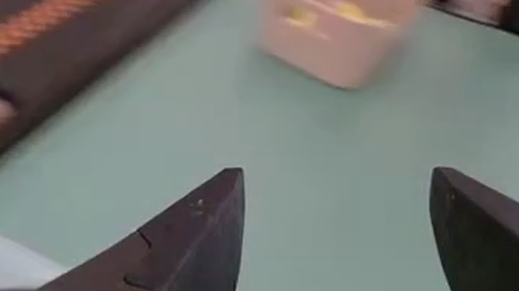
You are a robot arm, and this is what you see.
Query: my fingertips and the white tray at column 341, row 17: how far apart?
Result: 35.6 cm
